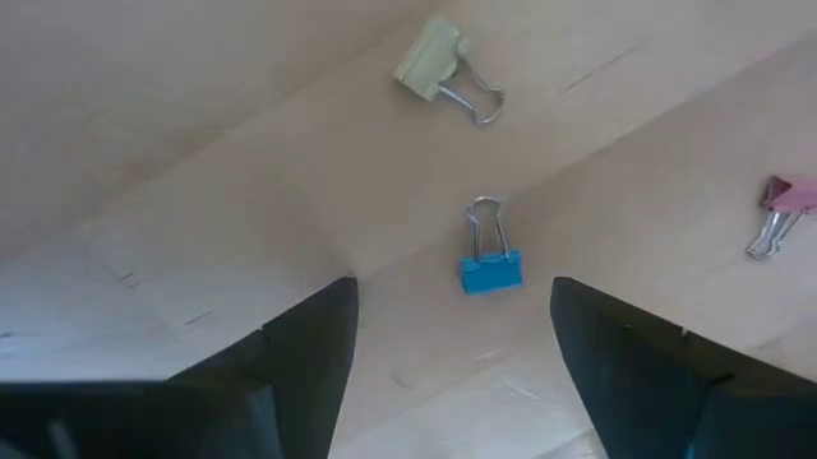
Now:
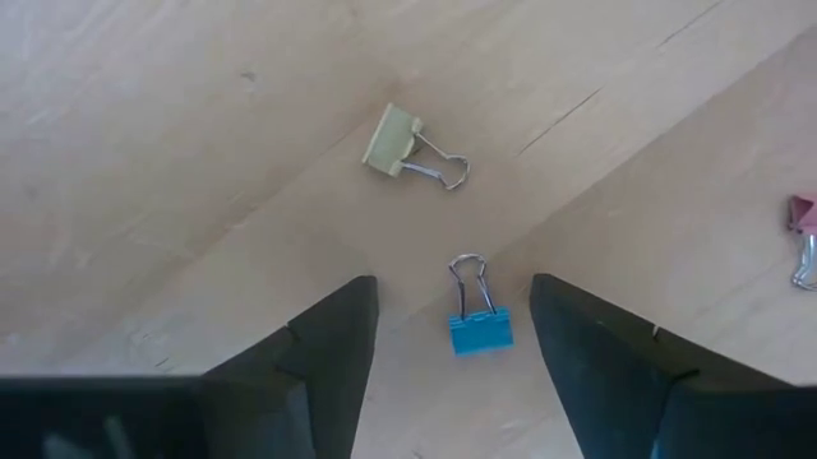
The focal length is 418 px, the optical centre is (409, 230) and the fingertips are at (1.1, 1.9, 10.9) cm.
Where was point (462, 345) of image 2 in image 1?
[472, 286]
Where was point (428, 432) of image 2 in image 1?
[417, 360]
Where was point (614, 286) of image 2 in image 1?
[606, 242]
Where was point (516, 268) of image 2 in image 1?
[527, 214]
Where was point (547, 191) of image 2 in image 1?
[573, 140]
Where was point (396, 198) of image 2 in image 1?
[420, 125]
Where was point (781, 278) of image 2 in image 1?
[741, 247]
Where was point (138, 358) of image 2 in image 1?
[99, 269]
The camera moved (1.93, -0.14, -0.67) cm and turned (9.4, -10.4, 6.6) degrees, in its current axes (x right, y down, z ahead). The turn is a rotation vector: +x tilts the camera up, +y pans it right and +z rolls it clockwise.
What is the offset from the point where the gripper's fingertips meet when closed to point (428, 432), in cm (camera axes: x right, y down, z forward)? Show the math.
Match in image 1: (417, 360)
Lens distortion: small
With the camera's turn undone = (417, 360) rotated by (-9.4, 10.4, -6.6) degrees = (518, 438)
Shift in x = 518 − 428 = 90 px
Pixels from centre = 518 − 409 = 109 px
Depth = (focal length × move right − pixels from centre × move ahead) / shift = (418 × 1.93 − 109 × (-0.67)) / 90 = (806.74 − (-73.03)) / 90 = 879.77 / 90 = 9.8 cm
Right of the camera = (x − centre x) × depth / focal length = (428 − 409) × 9.8 / 418 = 0.4 cm
Down from the camera = (y − centre y) × depth / focal length = (432 − 230) × 9.8 / 418 = 4.7 cm
From the fingertips = (right, down, depth) − fingertips = (0.4, 4.7, 9.8) − (1.1, 1.9, 10.9) = (-0.7, 2.8, -1.1) cm
Between the fingers? no
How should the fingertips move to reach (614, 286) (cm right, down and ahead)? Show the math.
Match in image 1: (606, 242)
Lens distortion: small
With the camera's turn undone = (606, 242) rotated by (-9.4, 10.4, -6.6) degrees = (717, 286)
Shift in x = 717 − 614 = 103 px
Pixels from centre = 717 − 409 = 308 px
Depth = (focal length × move right − pixels from centre × move ahead) / shift = (418 × 1.93 − 308 × (-0.67)) / 103 = (806.74 − (-206.36)) / 103 = 1013.1 / 103 = 9.8 cm
Right of the camera = (x − centre x) × depth / focal length = (614 − 409) × 9.8 / 418 = 4.8 cm
Down from the camera = (y − centre y) × depth / focal length = (286 − 230) × 9.8 / 418 = 1.3 cm
From the fingertips = (right, down, depth) − fingertips = (4.8, 1.3, 9.8) − (1.1, 1.9, 10.9) = (3.7, -0.6, -1.1) cm
Between the fingers? maybe
